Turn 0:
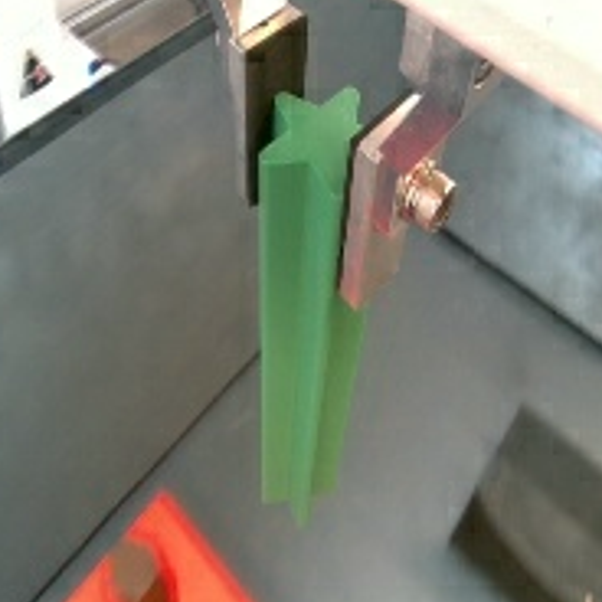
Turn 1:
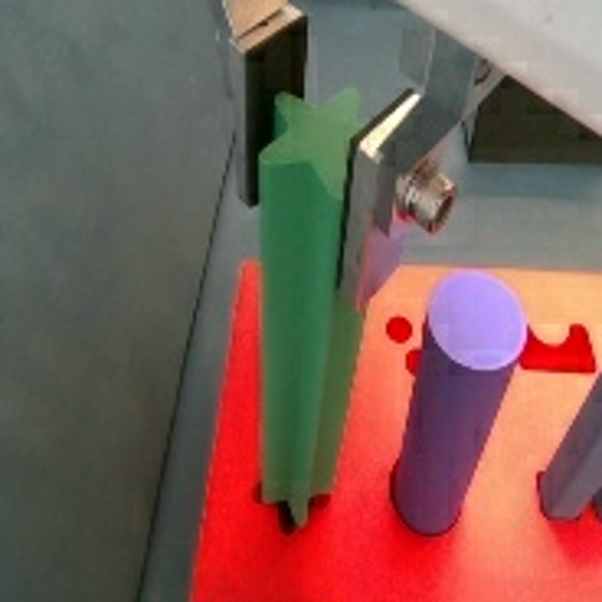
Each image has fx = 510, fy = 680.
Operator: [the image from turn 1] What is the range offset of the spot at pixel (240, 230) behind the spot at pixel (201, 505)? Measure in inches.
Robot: around 4.6 inches
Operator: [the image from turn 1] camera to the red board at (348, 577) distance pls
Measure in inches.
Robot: around 9.1 inches
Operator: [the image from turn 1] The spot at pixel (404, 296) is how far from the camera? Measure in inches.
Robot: around 12.3 inches
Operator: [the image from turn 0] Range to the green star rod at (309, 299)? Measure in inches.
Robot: around 6.0 inches
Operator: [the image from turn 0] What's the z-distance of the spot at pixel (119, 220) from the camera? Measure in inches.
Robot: around 16.3 inches
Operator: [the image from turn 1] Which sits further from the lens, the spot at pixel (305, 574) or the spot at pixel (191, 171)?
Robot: the spot at pixel (191, 171)
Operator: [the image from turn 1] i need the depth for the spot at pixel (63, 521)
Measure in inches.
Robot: around 10.0 inches
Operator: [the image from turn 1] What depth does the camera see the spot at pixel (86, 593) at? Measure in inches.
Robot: around 9.9 inches
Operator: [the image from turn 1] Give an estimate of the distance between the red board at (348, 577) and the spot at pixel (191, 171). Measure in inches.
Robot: around 10.6 inches
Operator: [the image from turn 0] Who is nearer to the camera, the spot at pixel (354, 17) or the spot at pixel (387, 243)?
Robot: the spot at pixel (387, 243)
